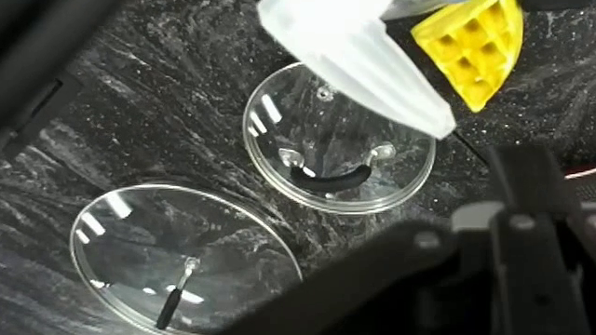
Prompt: Does the gap between the lens and the point at pixel 352,22 exceed 0.083 meters?
Response: yes

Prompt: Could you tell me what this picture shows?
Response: Two clear lids with black handles lie on a dark, streaky surface, with a translucent white tapered piece, a yellow waffle-textured piece and dark gripper parts also in view.

Prompt: Depth to pixel 467,175, please. Report lengths in m. No need to be exact.
Response: The camera is 0.61 meters from pixel 467,175.

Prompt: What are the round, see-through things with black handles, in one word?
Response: Lids

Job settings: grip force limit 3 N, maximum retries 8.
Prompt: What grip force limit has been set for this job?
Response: The grip force limit is 3 N.

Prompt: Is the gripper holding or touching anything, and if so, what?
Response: Nothing that can be clearly seen.

